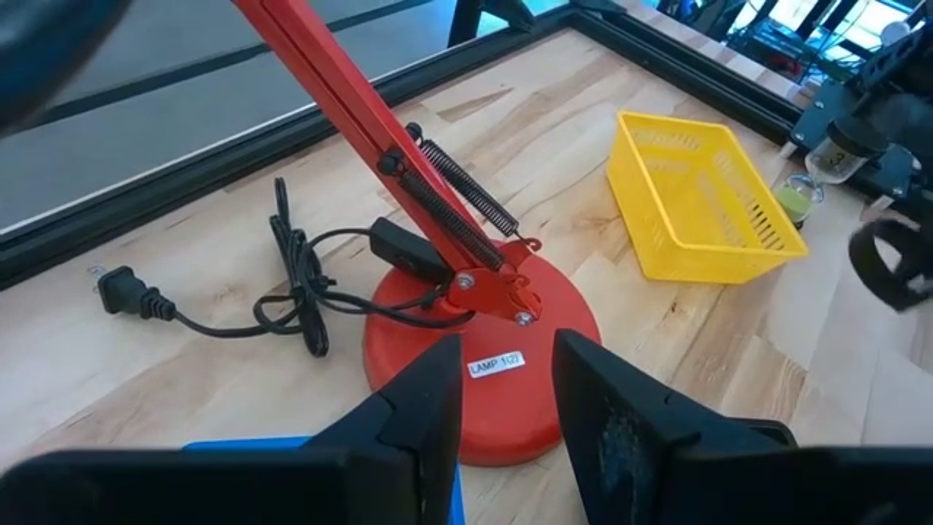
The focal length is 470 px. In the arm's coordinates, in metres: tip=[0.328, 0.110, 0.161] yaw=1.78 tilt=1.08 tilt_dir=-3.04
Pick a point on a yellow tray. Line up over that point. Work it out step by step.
Yellow tray: pixel (715, 234)
Going straight down, the gripper lands at: (424, 524)
Error right in the picture ~ 0.242 m
Error up in the picture ~ 0.238 m
Picture right, in the arm's axes = (cos(yaw), sin(yaw)) = (cos(1.78), sin(1.78)) = (-0.208, 0.978)
Picture up, in the arm's axes = (-sin(yaw), cos(yaw)) = (-0.978, -0.208)
Move = error right * picture right + error up * picture up = 0.242 * (-0.208, 0.978) + 0.238 * (-0.978, -0.208) = (-0.283, 0.187) m
Target = tip + move = (0.328, 0.110) + (-0.283, 0.187) = (0.045, 0.297) m
Distance to move = sqrt((-0.283)**2 + 0.187**2) = 0.339 m
Lined up before the move (within 0.02 m)? 0.339 >= 0.02, so no
